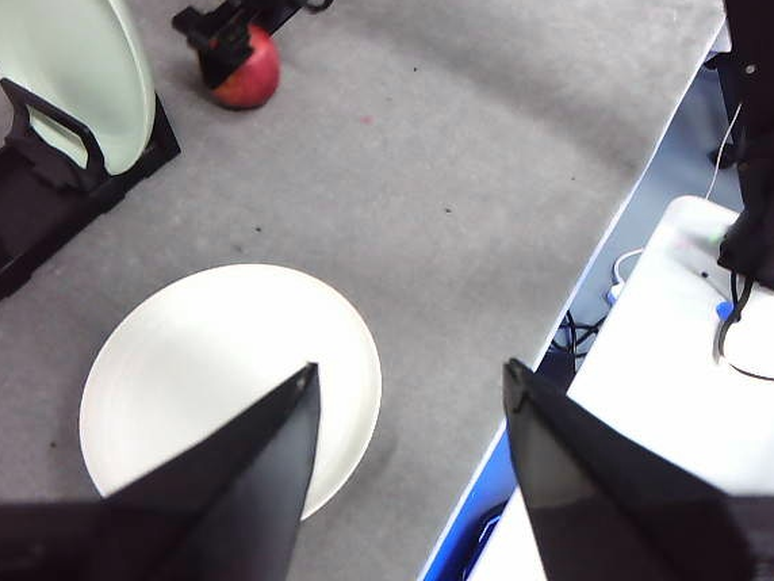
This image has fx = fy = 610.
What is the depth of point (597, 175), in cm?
57.4
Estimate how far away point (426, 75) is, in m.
0.640
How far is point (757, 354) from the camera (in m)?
0.483
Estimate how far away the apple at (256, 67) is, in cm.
57.8
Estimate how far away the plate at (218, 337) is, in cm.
42.1
